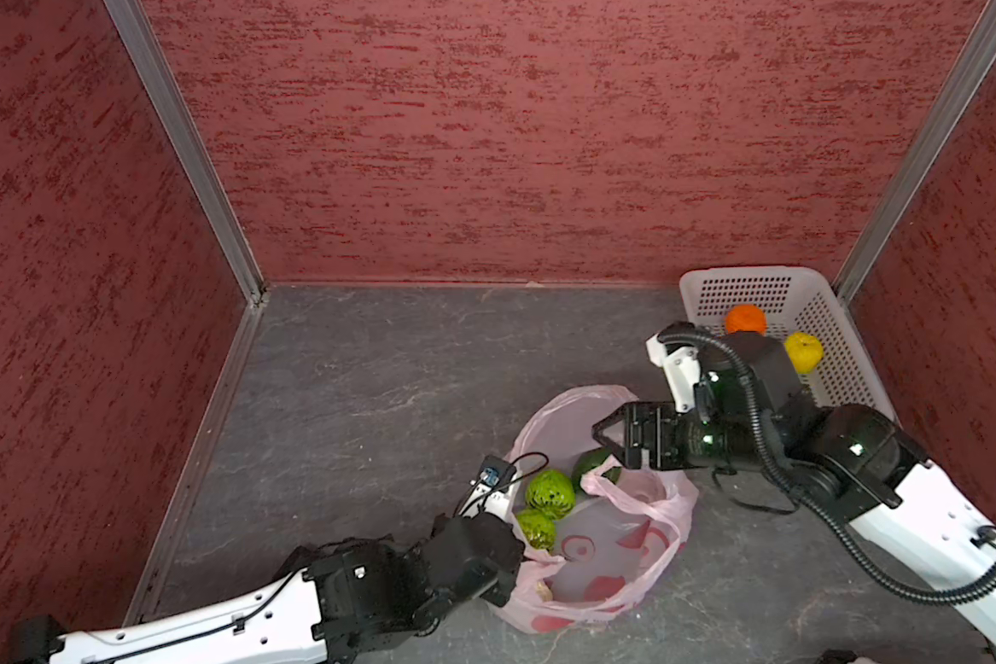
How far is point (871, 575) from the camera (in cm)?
42.3
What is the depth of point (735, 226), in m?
1.161
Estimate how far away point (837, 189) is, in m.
1.101
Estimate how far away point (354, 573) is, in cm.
51.2
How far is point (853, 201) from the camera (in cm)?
112.5
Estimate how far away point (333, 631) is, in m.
0.476
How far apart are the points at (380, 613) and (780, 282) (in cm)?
93.4
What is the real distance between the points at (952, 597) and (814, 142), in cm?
83.4
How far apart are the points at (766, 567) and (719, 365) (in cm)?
52.2
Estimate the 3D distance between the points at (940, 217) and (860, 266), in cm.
20.9
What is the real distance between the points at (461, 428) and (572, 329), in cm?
29.5
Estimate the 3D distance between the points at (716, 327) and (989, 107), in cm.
52.1
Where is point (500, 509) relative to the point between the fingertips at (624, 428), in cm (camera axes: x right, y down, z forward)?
-13.8, 7.7, -5.5
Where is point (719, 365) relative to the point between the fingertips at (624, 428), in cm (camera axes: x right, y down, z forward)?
4.8, -7.7, -18.9
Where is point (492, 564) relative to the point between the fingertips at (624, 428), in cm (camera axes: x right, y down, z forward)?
-14.0, 9.1, -17.6
